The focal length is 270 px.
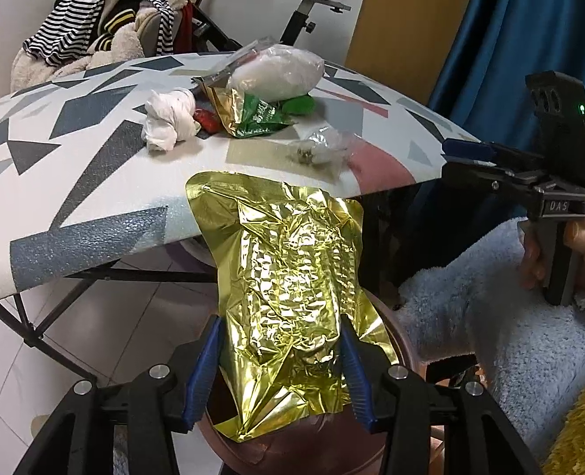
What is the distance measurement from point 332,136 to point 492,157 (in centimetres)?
16.6

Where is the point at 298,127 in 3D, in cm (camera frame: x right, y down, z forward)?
(0.7, -11.3, 26.4)

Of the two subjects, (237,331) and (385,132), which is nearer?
(237,331)

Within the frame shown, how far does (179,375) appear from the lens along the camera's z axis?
0.07m

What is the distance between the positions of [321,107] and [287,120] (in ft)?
0.33

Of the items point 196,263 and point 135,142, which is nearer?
point 135,142

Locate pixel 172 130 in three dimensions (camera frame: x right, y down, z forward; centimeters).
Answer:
(-8.8, -8.1, 17.7)

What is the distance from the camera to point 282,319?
0.362 ft

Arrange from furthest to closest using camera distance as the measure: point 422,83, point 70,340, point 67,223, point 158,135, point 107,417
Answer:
point 422,83, point 70,340, point 158,135, point 67,223, point 107,417

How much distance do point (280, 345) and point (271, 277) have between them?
1.22 inches

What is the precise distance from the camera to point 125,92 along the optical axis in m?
0.28

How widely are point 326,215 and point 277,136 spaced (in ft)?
0.41

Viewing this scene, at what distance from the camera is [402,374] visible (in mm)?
72

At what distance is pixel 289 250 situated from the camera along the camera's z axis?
0.13 meters

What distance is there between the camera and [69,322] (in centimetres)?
49.2

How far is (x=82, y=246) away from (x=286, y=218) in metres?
0.12

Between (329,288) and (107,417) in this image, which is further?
(329,288)

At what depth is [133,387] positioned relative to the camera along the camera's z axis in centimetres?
6.1

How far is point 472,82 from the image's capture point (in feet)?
1.66

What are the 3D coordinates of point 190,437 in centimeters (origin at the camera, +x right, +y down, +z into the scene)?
(-20.2, 40.4, 41.1)

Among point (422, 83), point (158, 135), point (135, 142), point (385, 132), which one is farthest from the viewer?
point (422, 83)

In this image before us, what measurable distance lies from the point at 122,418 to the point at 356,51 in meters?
0.91

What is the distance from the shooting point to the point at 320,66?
24.4cm
